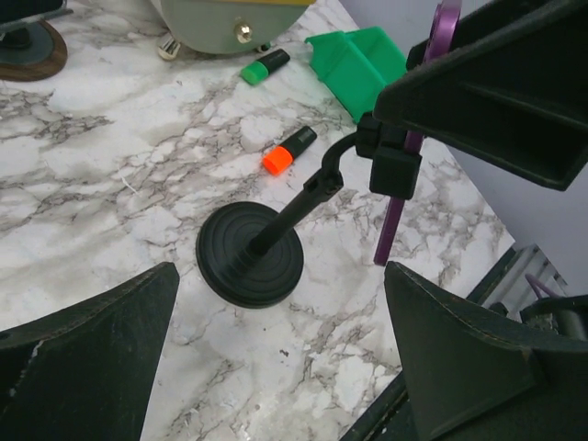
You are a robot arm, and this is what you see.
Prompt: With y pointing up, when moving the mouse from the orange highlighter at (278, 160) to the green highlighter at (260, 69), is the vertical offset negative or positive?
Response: Positive.

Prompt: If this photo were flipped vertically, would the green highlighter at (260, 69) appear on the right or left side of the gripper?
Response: Left.

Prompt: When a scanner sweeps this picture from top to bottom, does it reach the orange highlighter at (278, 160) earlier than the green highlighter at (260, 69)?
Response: No.

